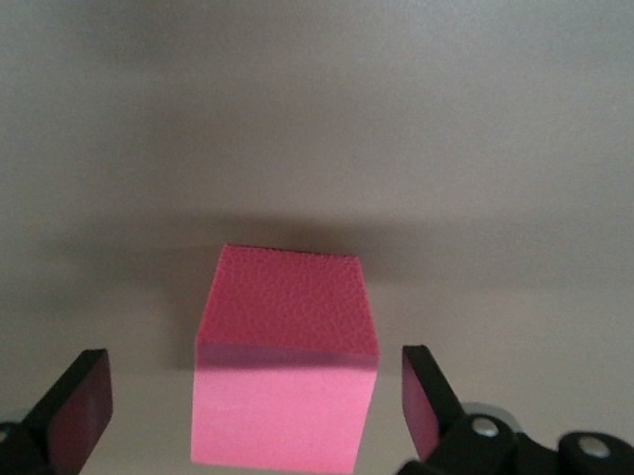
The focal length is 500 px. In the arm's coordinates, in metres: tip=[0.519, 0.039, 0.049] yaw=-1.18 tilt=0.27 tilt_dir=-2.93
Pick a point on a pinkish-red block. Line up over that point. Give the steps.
Pinkish-red block: at (285, 340)
Spot straight below the gripper: (258, 353)
Gap right in the picture: about 0.009 m
Gap up in the picture: about 0.007 m
Picture right, in the arm's axes = (cos(yaw), sin(yaw)) = (cos(-1.18), sin(-1.18)) = (0.381, -0.925)
Picture up, in the arm's axes = (-sin(yaw), cos(yaw)) = (0.925, 0.381)
Move = gap right * picture right + gap up * picture up = 0.009 * (0.381, -0.925) + 0.007 * (0.925, 0.381) = (0.010, -0.006) m
New position = tip + move = (0.519, 0.039) + (0.010, -0.006) = (0.529, 0.033) m
Length of the move = sqrt(0.010^2 + (-0.006)^2) = 0.012 m
Lined up already (within 0.02 m)? 0.012 < 0.02, so yes
